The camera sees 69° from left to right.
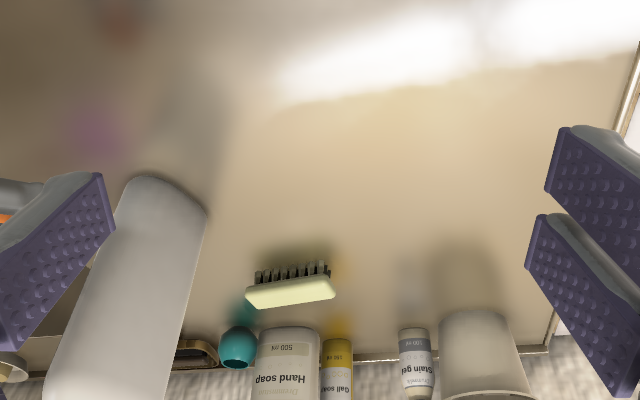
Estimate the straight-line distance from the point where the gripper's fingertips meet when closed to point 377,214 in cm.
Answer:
32.3

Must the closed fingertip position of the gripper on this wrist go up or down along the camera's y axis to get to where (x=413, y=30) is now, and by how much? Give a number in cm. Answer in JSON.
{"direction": "up", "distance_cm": 11.1}

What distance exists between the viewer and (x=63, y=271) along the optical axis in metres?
0.108

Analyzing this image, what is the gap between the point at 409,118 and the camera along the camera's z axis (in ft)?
1.173

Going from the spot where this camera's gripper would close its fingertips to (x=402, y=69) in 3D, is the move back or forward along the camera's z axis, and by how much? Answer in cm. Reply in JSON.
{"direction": "forward", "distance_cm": 19.4}

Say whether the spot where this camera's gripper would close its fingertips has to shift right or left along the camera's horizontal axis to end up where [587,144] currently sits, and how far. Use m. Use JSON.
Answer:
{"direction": "right", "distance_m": 0.062}

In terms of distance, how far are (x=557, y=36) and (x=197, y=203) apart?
32.7cm

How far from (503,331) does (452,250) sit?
0.531 ft

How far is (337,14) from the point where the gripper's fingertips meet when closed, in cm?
20.4

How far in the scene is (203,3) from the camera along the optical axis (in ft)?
0.963

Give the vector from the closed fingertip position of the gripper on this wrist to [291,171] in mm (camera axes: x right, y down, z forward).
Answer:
(-26, -25, 277)

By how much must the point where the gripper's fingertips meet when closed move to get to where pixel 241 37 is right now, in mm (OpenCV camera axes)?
(-54, -109, 180)

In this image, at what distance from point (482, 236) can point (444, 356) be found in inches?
7.53

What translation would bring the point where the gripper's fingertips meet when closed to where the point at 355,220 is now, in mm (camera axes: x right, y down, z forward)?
(34, 20, 326)

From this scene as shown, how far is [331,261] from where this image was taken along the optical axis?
0.514 meters

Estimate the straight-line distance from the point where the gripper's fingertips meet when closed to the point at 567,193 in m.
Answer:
0.063

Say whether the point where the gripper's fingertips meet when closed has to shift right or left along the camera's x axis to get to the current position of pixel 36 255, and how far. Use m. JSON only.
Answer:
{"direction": "left", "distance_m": 0.062}

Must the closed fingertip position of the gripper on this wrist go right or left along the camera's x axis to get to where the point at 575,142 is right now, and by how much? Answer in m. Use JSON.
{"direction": "right", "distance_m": 0.061}

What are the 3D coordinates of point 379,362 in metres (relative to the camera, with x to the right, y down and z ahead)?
(0.090, 0.245, 0.697)

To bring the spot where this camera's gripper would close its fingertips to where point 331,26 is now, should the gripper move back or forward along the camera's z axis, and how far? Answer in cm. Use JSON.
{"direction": "forward", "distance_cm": 17.2}
